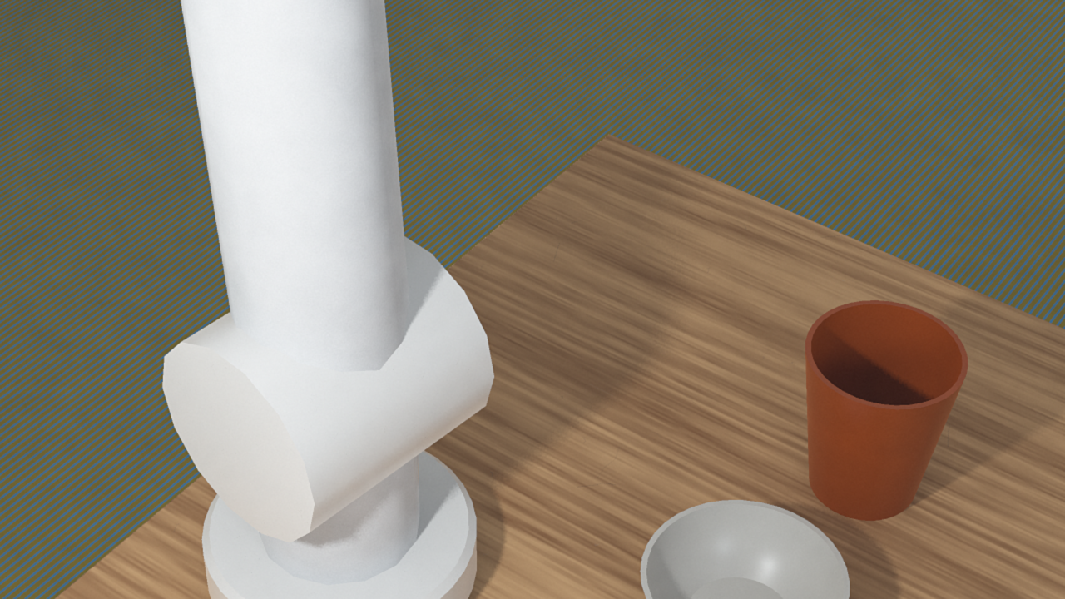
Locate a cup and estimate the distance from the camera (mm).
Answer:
[869, 438], 980 mm

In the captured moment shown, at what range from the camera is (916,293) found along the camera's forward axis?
46.40 inches

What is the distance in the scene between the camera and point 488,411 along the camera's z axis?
43.02 inches

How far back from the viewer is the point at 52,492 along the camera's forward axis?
226.4 centimetres

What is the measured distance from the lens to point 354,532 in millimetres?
925

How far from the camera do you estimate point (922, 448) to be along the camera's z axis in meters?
0.994

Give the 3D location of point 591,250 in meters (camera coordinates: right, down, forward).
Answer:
(0.037, -0.031, 1.205)

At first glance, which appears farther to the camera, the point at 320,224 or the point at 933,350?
the point at 933,350

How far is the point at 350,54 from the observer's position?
0.765 metres

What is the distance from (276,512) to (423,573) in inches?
4.00

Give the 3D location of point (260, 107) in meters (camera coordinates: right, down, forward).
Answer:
(-0.110, -0.078, 0.768)

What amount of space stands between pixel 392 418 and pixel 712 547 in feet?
0.703

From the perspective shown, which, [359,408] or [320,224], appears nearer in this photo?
[320,224]

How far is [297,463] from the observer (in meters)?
0.846

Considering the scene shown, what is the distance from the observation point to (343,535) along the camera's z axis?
3.034 feet

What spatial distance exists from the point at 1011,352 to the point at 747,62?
1.892 metres

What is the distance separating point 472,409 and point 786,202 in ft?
6.049

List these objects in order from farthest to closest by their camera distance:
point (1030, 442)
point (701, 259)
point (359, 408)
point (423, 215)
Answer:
1. point (423, 215)
2. point (701, 259)
3. point (1030, 442)
4. point (359, 408)
